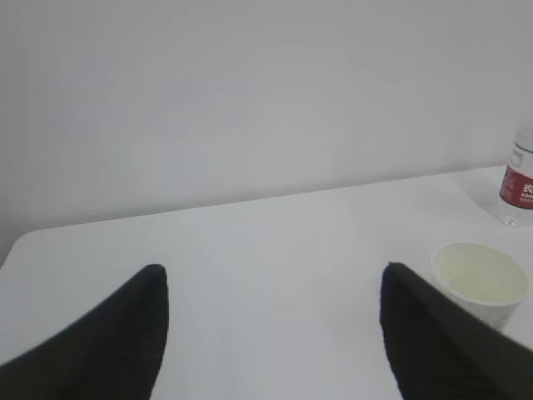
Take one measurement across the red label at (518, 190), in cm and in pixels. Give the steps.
Actual size ≈ 4.6 cm
Edges: (514, 205), (523, 175)
Size in the image = sqrt((523 - 514)^2 + (205 - 175)^2) = 31 px
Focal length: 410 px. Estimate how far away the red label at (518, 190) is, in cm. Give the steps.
Distance from the camera = focal length * actual size / size in the image = 410 * 4.6 / 31 = 60.8 cm
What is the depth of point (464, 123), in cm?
73.5
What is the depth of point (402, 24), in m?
0.612
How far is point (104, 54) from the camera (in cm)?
56.0
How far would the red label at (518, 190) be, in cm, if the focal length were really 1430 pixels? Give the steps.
Distance from the camera = focal length * actual size / size in the image = 1430 * 4.6 / 31 = 212.2 cm
